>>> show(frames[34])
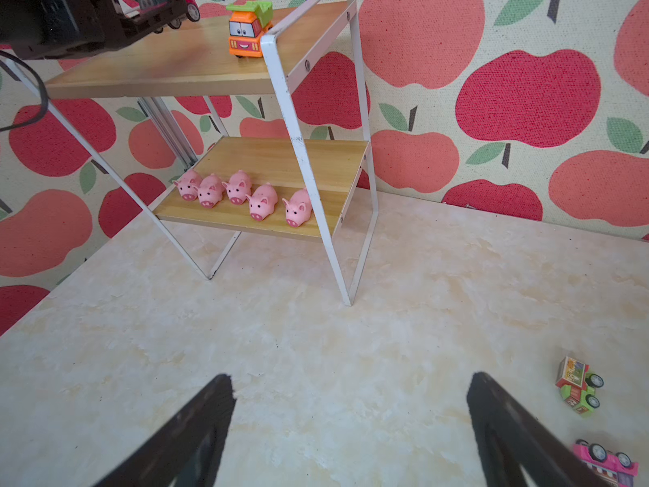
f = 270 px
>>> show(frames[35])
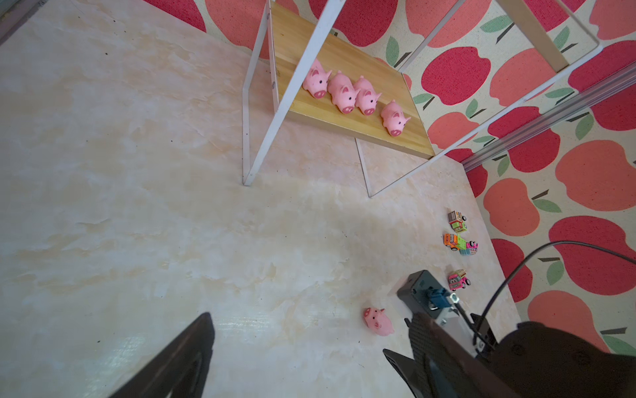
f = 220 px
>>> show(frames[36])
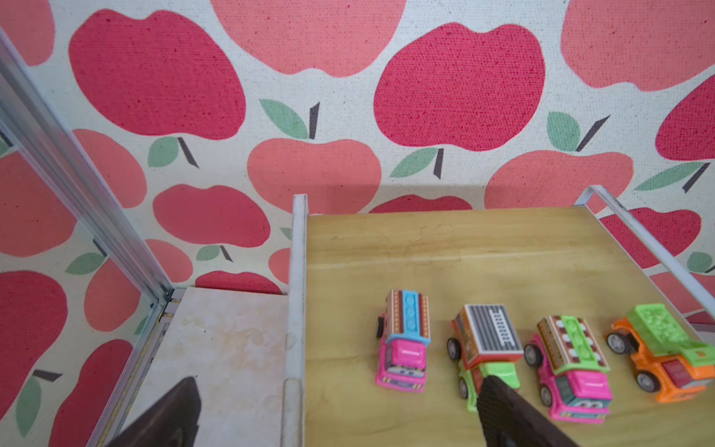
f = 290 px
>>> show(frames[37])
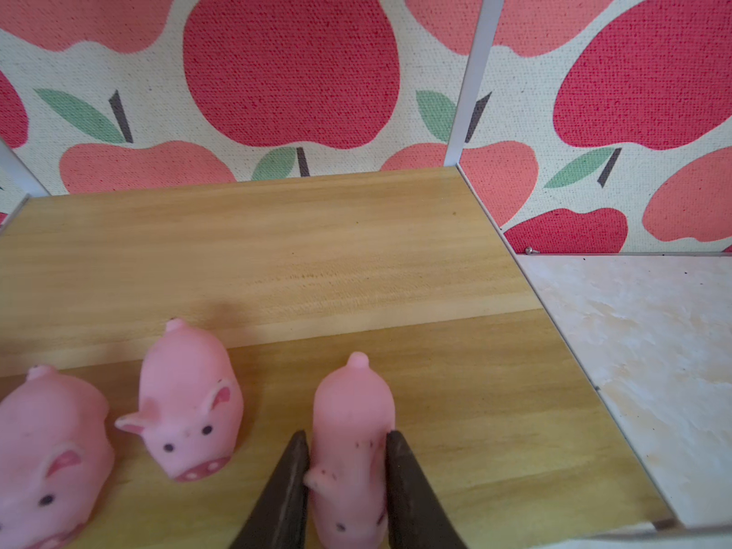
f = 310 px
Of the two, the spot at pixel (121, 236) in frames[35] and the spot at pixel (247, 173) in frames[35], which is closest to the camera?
spot at pixel (121, 236) in frames[35]
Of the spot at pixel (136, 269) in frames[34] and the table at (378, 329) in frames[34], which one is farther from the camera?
spot at pixel (136, 269) in frames[34]
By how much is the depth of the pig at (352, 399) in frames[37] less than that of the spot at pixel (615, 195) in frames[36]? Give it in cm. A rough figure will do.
34
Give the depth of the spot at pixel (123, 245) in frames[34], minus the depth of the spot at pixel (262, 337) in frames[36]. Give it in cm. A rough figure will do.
14
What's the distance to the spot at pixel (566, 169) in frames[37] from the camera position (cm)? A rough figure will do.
36
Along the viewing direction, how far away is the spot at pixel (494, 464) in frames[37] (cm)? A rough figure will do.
11
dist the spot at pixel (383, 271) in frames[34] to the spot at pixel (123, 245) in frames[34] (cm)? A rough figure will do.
59
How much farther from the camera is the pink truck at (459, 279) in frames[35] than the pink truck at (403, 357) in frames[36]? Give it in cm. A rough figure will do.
34
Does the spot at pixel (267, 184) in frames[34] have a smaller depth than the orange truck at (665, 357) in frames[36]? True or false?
false
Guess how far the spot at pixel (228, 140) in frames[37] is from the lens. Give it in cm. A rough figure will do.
30
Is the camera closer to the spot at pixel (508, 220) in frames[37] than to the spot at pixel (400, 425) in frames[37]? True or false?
false
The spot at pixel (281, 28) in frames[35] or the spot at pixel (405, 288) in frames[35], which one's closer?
spot at pixel (405, 288) in frames[35]
